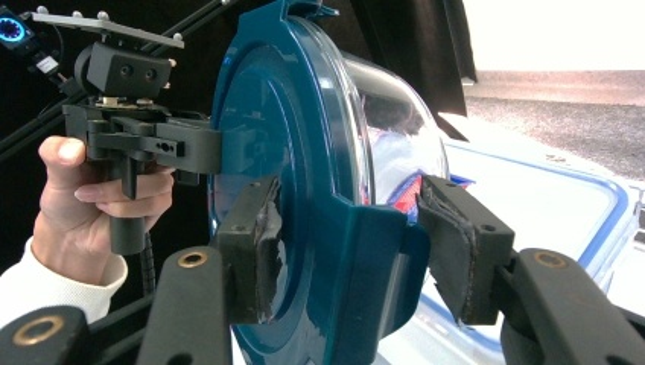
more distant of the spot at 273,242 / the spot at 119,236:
the spot at 119,236
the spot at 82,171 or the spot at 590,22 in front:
the spot at 82,171
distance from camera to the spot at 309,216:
9 centimetres
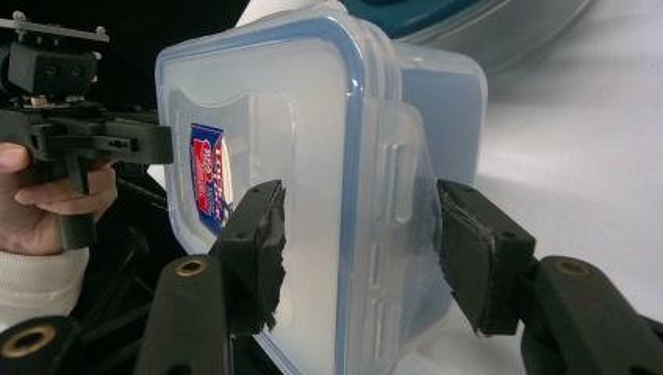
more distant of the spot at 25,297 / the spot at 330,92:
the spot at 25,297
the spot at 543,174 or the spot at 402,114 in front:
the spot at 402,114
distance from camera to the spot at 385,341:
9 centimetres
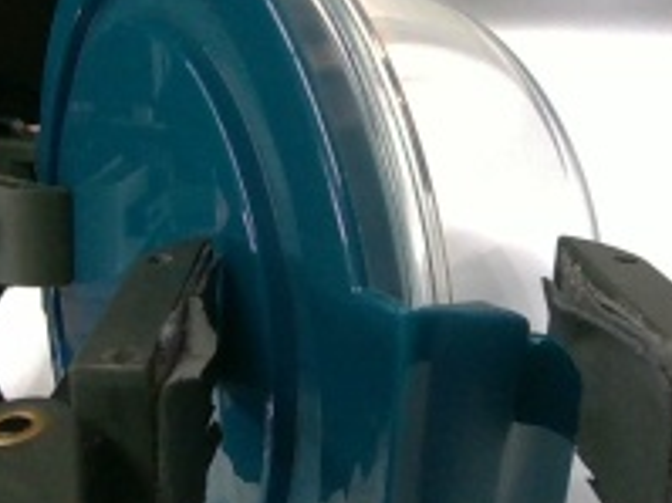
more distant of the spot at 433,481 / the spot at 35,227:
the spot at 35,227
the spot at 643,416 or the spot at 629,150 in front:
the spot at 643,416
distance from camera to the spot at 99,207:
17 centimetres
